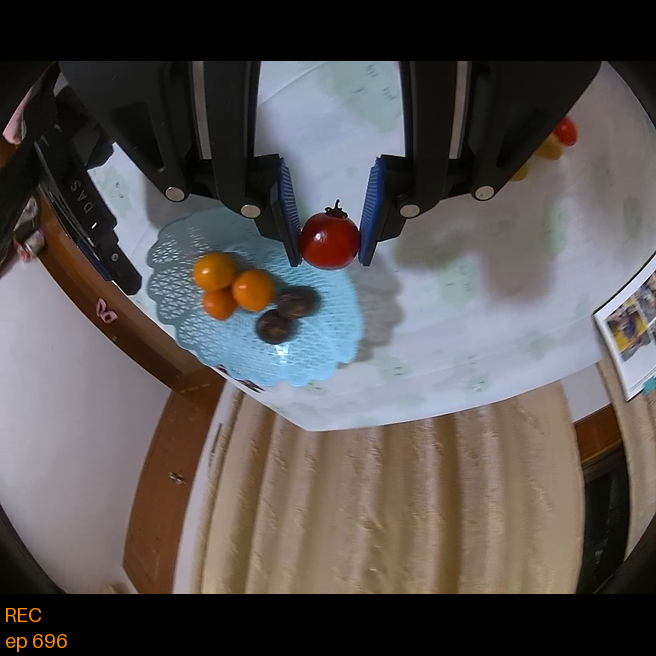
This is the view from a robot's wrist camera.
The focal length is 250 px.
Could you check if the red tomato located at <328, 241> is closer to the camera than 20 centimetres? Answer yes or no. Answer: yes
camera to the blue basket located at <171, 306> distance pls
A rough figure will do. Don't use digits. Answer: twenty-four centimetres
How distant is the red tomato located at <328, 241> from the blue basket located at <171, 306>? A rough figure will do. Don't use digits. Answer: twenty-two centimetres
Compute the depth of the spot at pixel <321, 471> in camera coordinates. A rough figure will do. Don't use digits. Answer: sixty-nine centimetres
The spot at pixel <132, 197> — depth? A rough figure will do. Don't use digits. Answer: eighteen centimetres
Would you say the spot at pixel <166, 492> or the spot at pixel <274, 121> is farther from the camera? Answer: the spot at pixel <166, 492>
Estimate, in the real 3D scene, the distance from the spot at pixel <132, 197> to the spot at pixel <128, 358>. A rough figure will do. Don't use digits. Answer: two hundred thirty-seven centimetres
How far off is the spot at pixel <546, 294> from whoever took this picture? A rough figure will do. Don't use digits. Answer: twenty-one centimetres
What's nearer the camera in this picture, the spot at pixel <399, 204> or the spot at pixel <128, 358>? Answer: the spot at pixel <399, 204>
